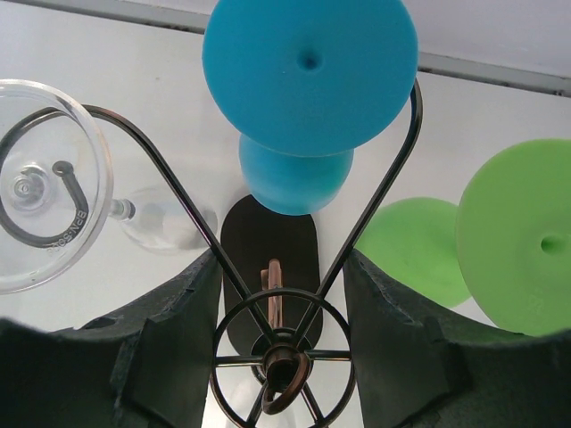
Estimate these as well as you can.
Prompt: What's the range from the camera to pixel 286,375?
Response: around 12.5 centimeters

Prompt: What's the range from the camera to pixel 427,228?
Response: around 19.6 centimeters

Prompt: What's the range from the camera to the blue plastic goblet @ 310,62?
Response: around 12.4 centimeters

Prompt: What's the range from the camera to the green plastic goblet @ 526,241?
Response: around 11.9 centimeters

